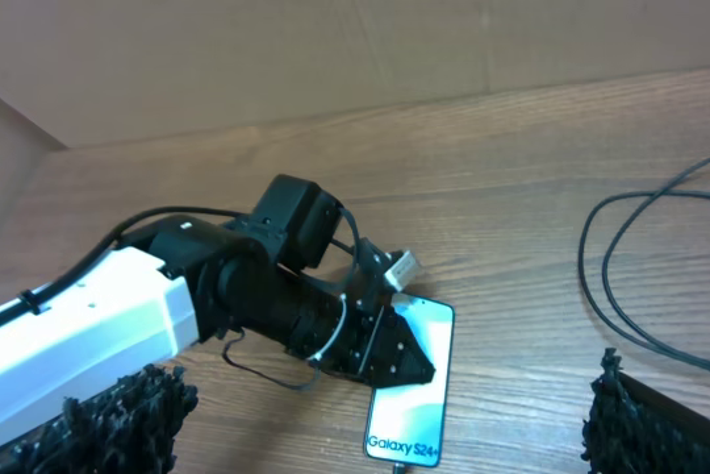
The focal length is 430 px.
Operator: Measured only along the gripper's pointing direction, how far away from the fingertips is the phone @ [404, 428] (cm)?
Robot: 22.3 cm
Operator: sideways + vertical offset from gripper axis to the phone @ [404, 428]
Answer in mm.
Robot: right: 12 mm and down: 267 mm
